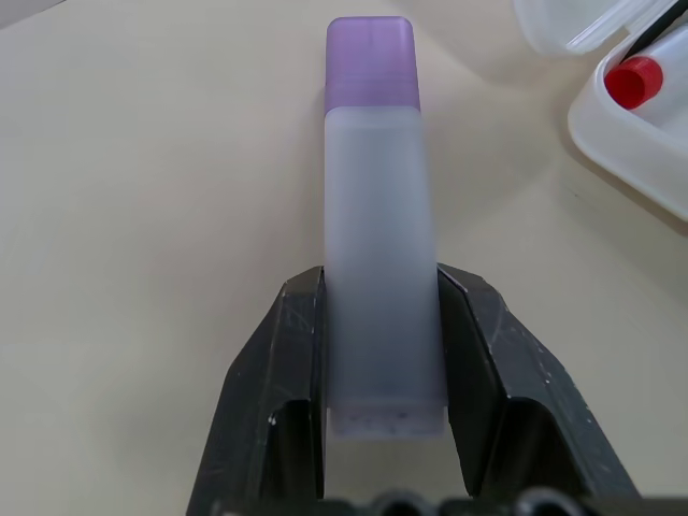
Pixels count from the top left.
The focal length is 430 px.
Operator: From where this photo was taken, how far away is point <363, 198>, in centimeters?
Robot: 9.1 cm
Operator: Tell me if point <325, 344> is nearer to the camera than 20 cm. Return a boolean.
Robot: true
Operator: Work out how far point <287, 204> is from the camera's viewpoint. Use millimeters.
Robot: 114 mm
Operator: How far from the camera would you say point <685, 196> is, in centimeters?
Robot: 11.0 cm
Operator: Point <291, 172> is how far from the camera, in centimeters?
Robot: 11.8 cm
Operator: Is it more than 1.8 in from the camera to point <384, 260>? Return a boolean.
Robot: true
